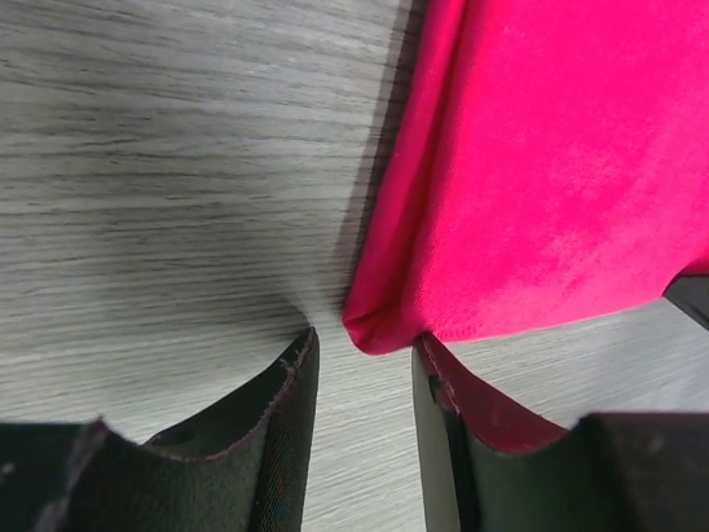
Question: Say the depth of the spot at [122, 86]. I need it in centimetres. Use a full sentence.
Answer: The spot at [122, 86] sits 9.5 cm from the camera.

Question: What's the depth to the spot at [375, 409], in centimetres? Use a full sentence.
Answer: The spot at [375, 409] lies at roughly 19.0 cm from the camera.

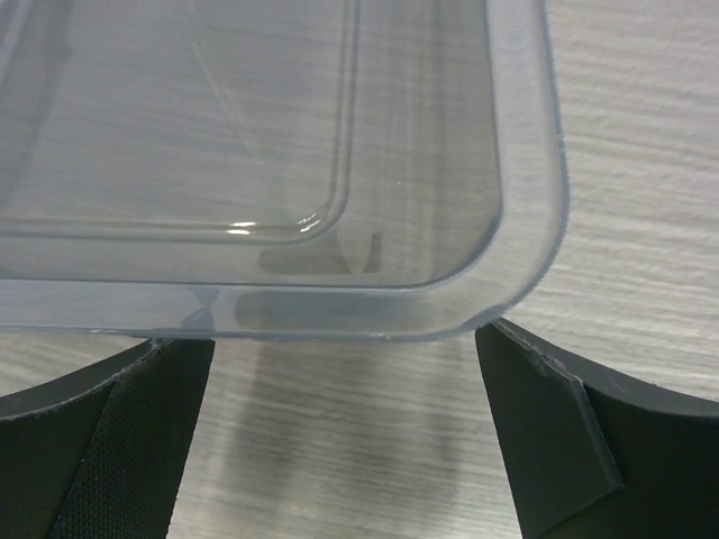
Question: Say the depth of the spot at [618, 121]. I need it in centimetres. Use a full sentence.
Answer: The spot at [618, 121] sits 22.7 cm from the camera.

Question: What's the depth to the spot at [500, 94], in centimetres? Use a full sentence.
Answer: The spot at [500, 94] lies at roughly 23.2 cm from the camera.

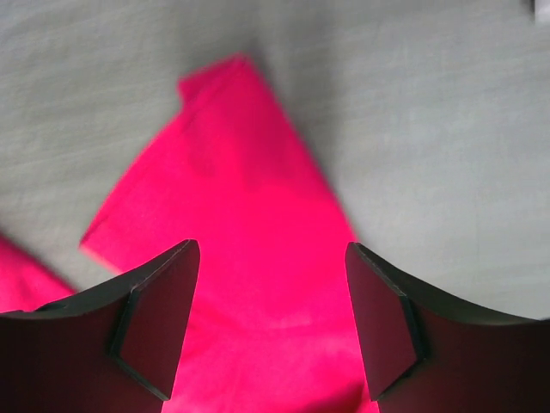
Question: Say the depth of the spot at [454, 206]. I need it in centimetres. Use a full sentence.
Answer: The spot at [454, 206] sits 17.8 cm from the camera.

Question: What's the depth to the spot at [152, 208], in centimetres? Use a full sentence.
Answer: The spot at [152, 208] lies at roughly 19.6 cm from the camera.

